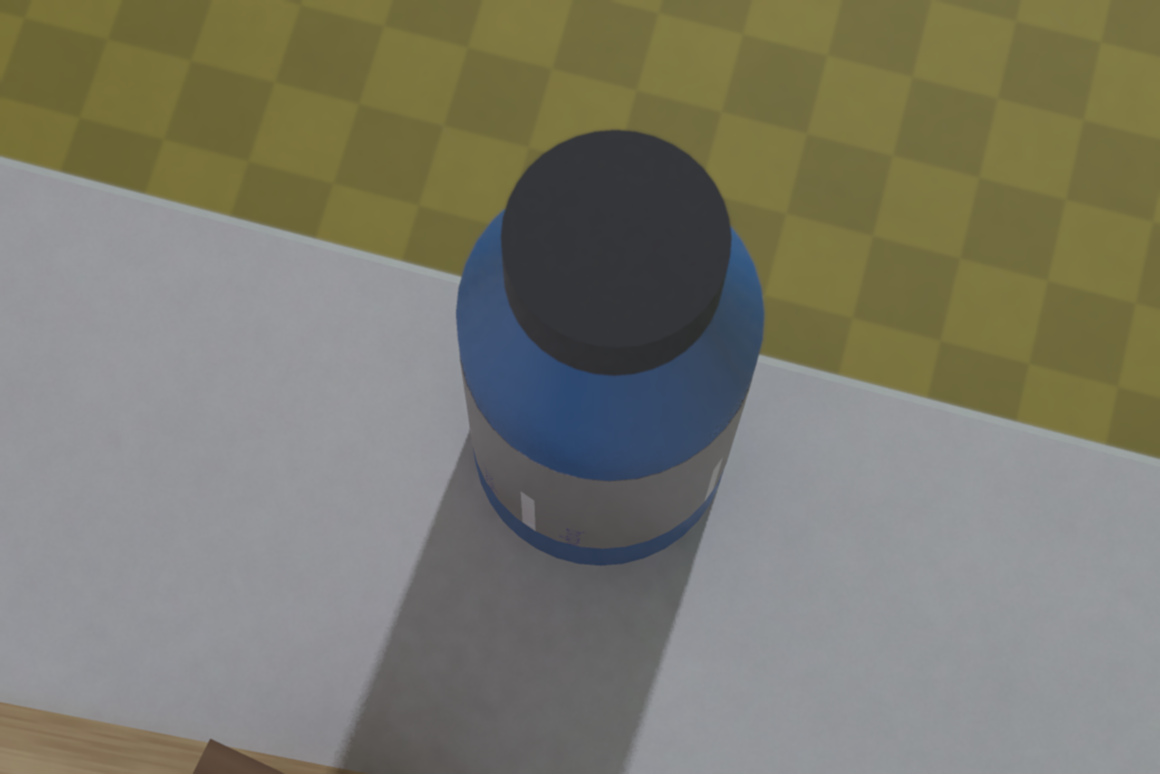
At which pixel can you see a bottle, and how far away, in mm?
(607, 347), 283 mm

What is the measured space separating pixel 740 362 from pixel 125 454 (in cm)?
12.8

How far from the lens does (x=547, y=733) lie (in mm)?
375

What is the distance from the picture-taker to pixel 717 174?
1173mm

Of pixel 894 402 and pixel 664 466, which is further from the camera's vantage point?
pixel 894 402

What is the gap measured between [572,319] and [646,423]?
1.11 inches

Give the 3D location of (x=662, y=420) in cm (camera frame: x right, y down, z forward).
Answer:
(1.2, 0.5, 30.7)

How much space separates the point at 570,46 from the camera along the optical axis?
119.2cm

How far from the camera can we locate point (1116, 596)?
1.254 ft

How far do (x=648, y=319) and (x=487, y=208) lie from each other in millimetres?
888

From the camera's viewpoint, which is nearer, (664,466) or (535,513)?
(664,466)

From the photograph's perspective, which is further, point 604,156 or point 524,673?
point 524,673

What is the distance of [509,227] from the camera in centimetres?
28.7

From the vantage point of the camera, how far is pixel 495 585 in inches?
15.03

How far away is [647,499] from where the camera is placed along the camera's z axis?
1.109 feet

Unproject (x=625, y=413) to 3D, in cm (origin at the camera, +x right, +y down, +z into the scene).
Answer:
(0.6, 0.4, 30.4)

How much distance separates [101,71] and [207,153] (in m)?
0.076

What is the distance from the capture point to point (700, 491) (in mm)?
357
